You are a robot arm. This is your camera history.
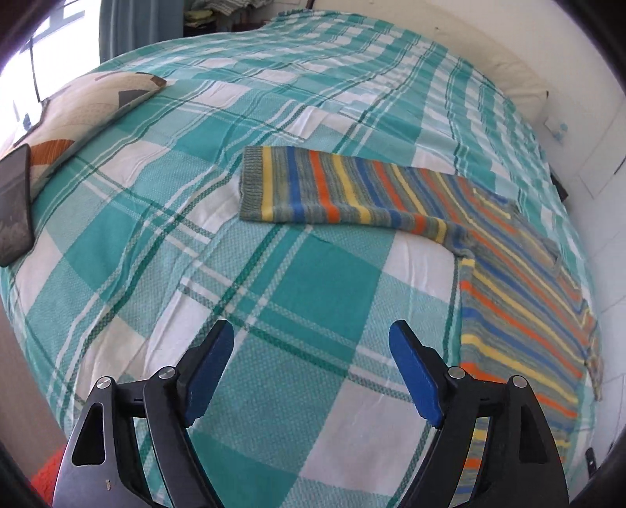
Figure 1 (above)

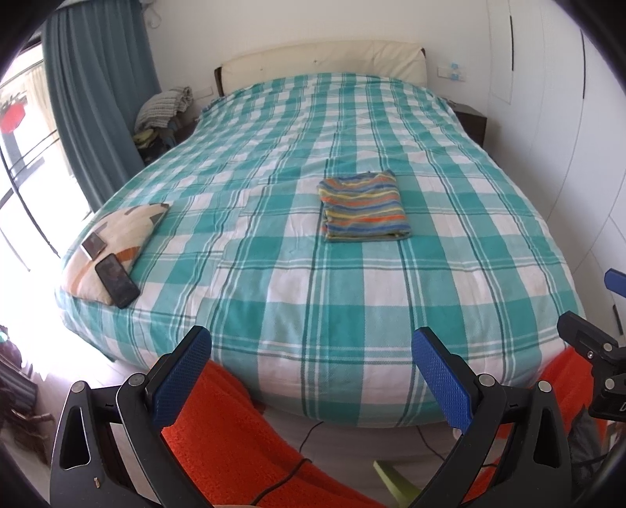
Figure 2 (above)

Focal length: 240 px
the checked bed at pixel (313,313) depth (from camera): 15.6 inches.
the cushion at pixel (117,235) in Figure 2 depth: 22.4 inches.
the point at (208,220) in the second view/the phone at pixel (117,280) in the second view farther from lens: The point at (208,220) in the second view.
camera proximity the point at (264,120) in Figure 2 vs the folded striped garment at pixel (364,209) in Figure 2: The folded striped garment at pixel (364,209) in Figure 2.
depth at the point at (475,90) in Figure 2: 51.7 inches.
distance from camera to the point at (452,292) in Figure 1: 7.9 inches.
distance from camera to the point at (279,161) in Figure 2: 31.7 inches.
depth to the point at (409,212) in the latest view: 21.1 inches.
